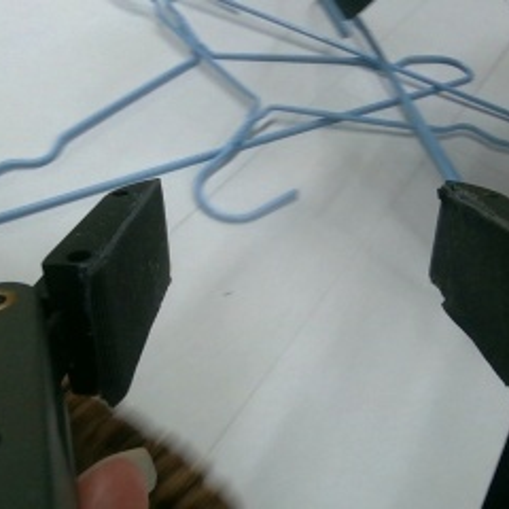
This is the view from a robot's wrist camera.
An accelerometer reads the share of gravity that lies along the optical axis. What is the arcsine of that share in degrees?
56
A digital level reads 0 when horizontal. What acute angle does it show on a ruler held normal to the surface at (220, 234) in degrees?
90
